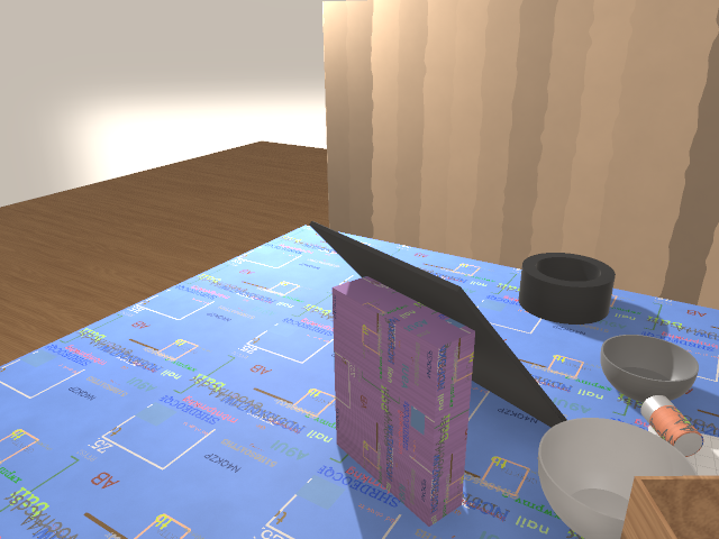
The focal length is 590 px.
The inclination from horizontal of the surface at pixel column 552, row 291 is 90 deg.
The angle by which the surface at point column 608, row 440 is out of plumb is 14 deg.
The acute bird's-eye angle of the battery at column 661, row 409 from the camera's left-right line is 86 deg.
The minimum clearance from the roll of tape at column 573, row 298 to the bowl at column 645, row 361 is 0.088 m.
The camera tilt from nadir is 67 deg.
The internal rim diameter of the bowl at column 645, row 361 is 0.081 m.
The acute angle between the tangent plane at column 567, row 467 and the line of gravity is 38 deg.
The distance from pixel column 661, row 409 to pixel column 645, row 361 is 0.103 m.
